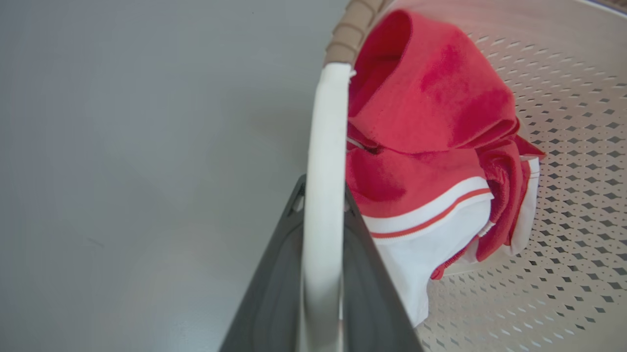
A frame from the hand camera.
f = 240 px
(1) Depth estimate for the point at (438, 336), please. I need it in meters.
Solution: About 0.181 meters
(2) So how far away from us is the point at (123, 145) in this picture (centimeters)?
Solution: About 22.5 centimeters
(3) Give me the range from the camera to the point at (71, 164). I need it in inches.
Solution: About 8.3 inches
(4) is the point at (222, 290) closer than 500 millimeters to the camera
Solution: Yes
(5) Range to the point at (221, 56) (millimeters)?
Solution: About 257 millimeters
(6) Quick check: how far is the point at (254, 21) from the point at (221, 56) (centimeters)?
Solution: About 5.8 centimeters
